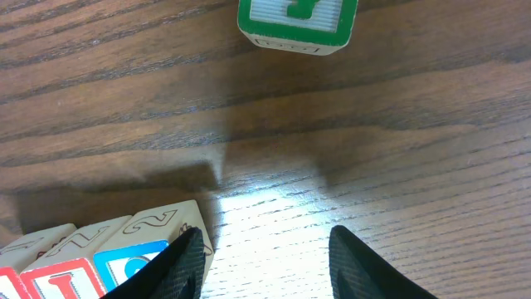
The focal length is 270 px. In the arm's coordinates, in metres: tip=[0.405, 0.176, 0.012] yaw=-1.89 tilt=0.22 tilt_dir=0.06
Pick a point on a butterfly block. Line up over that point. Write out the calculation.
Butterfly block: at (60, 276)
Going straight down, the gripper lands at: (267, 217)
Error right in the picture ≈ -0.072 m
Error up in the picture ≈ -0.012 m
Picture right, in the arm's axes = (cos(yaw), sin(yaw)) = (cos(-1.89), sin(-1.89)) = (-0.314, -0.949)
Picture up, in the arm's axes = (-sin(yaw), cos(yaw)) = (0.949, -0.314)
Move = error right × picture right + error up × picture up = -0.072 × (-0.314, -0.949) + (-0.012) × (0.949, -0.314) = (0.011, 0.072) m
Goal = tip + move = (0.405, 0.176) + (0.011, 0.072) = (0.416, 0.248) m
Length of the move = √(0.011² + 0.072²) = 0.073 m
Lined up already (within 0.02 m)? 0.073 ≥ 0.02, so no
